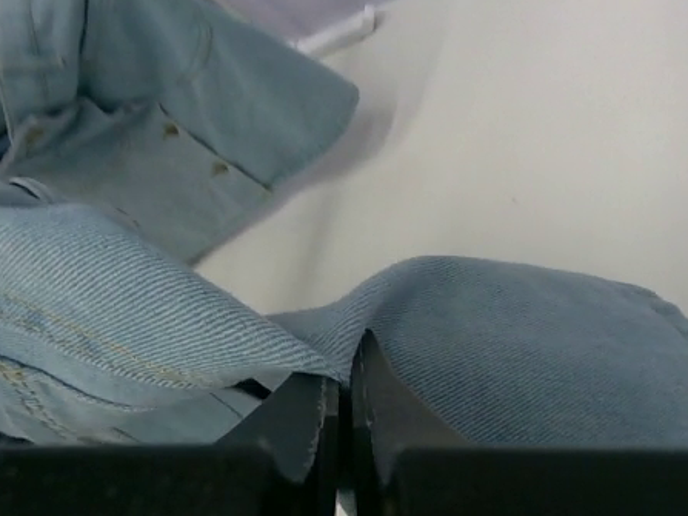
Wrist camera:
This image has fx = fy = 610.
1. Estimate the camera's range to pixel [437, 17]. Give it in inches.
30.6 inches.
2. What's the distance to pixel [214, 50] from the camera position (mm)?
610 millimeters.
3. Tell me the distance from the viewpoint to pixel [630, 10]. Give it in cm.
57.4 centimeters.
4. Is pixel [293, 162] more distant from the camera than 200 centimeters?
No.
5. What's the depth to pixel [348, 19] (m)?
0.885 meters.
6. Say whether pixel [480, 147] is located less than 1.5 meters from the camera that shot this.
Yes.
